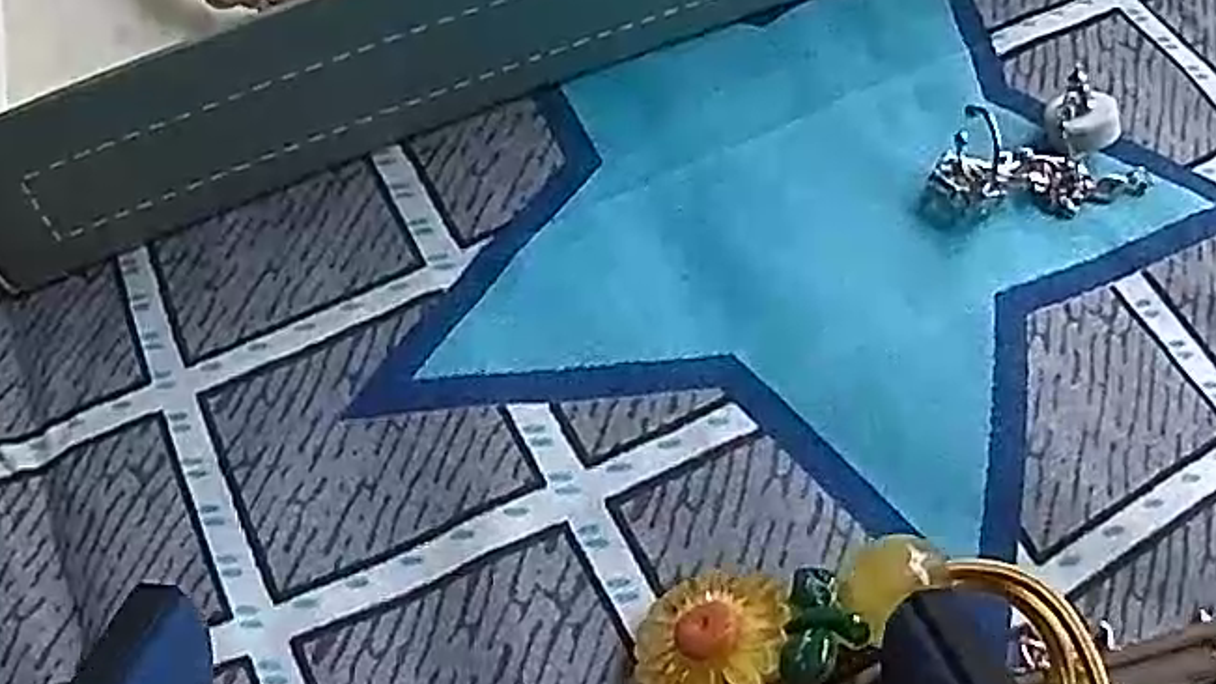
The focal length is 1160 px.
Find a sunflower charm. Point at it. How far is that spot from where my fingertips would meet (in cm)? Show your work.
Where the fingertips would meet: at (536, 601), depth ≈ 13.1 cm
Sunflower charm: at (708, 645), depth ≈ 12.5 cm
Ahead = object depth - fingertip depth = 12.5 - 13.1 = -0.6 cm
Right of the fingertips ≈ 1.9 cm
Down from the fingertips ≈ 0.4 cm
Distance = √(ahead² + right² + down²) = √((-0.6)² + 1.9² + 0.4²) = 2.0 cm
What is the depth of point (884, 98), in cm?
17.7
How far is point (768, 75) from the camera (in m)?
0.182
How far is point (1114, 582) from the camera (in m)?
0.130
